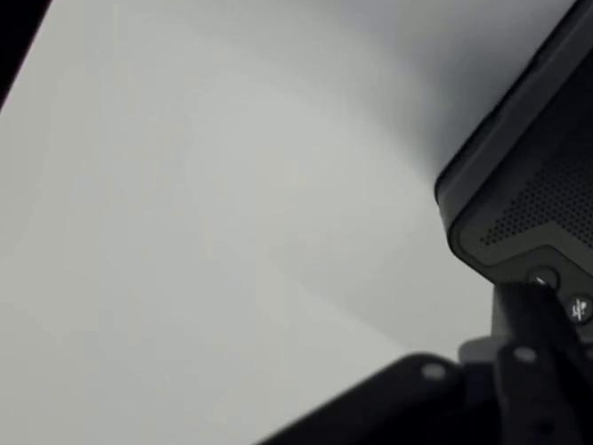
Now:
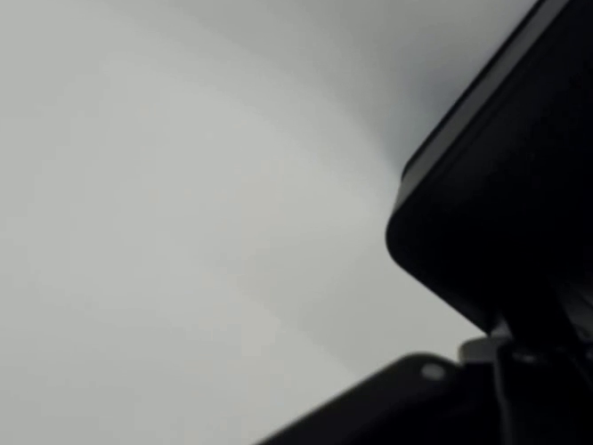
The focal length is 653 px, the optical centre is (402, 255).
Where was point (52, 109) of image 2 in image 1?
[148, 144]
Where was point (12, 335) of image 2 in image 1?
[107, 331]
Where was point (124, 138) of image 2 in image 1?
[207, 165]
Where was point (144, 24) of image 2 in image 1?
[226, 74]
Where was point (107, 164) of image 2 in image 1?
[193, 186]
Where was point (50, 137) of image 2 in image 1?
[145, 166]
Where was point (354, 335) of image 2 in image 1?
[396, 314]
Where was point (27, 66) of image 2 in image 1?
[127, 110]
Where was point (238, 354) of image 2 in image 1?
[300, 335]
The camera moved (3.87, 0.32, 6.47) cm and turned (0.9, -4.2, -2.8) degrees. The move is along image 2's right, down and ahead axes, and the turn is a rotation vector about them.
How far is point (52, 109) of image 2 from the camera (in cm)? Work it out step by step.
In image 1: (148, 144)
Lens distortion: small
With the camera's turn undone = (148, 144) rotated by (-0.9, 4.2, 2.8) degrees = (207, 146)
Shift in x = 207 - 52 = 155 px
Pixels from centre = 207 - 402 = -195 px
Depth = (focal length · move right - pixels from centre · move ahead) / shift = (653 · 3.87 - (-195) · 6.47) / 155 = (2527.11 - (-1261.65)) / 155 = 3788.76 / 155 = 24.4 cm
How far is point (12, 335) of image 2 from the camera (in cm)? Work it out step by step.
In image 1: (107, 331)
Lens distortion: small
With the camera's turn undone = (107, 331) rotated by (-0.9, 4.2, 2.8) degrees = (159, 326)
Shift in x = 159 - 12 = 147 px
Pixels from centre = 159 - 402 = -243 px
Depth = (focal length · move right - pixels from centre · move ahead) / shift = (653 · 3.87 - (-243) · 6.47) / 147 = (2527.11 - (-1572.21)) / 147 = 4099.32 / 147 = 27.9 cm
